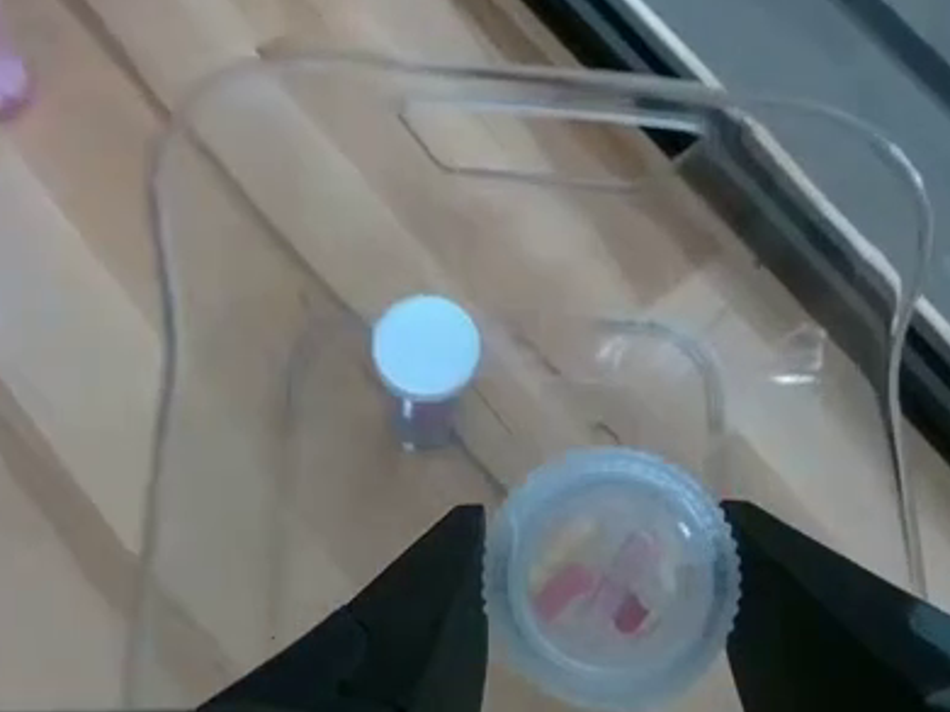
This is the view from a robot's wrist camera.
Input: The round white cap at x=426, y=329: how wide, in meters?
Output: Around 0.026 m
